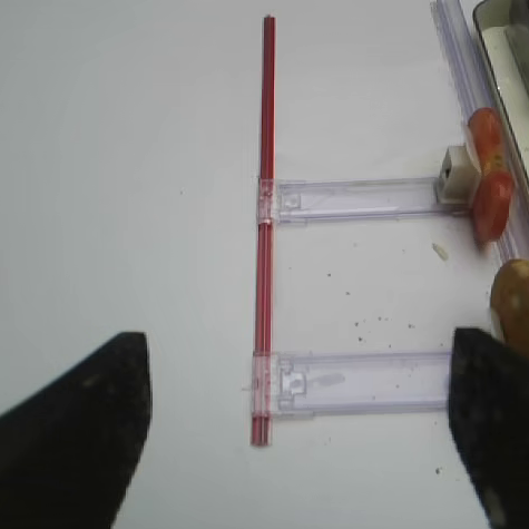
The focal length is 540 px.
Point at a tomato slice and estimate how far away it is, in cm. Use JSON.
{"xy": [493, 194], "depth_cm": 34.0}
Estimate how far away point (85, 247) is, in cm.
39.8
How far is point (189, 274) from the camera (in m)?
0.38
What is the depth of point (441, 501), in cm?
29.6
